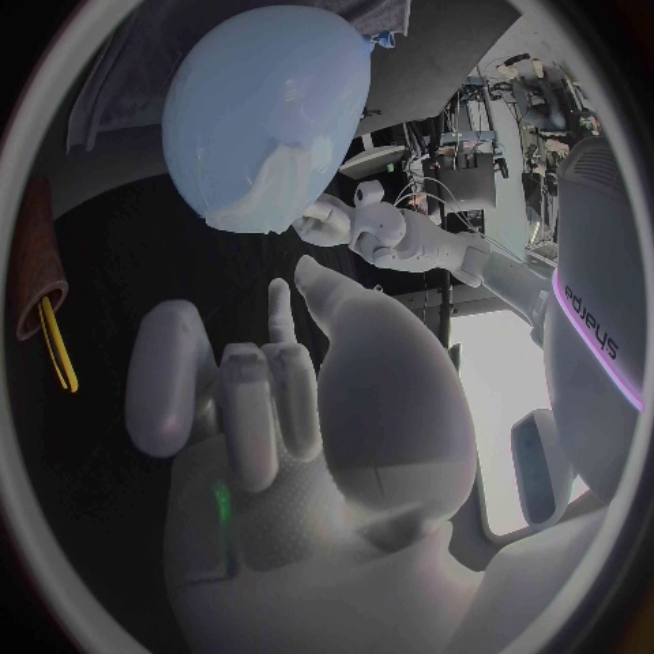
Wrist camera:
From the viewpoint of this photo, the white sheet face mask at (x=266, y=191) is 11.9 centimeters away.
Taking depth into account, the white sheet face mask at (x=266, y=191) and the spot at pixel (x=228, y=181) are 2.9 centimeters apart.
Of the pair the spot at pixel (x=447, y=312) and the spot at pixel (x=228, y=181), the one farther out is the spot at pixel (x=447, y=312).
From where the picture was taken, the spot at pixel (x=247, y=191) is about 11.3 centimeters away.
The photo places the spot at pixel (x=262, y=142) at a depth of 9.1 centimeters.
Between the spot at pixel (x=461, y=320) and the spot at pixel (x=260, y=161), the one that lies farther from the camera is the spot at pixel (x=461, y=320).
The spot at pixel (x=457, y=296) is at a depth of 235.3 centimeters.
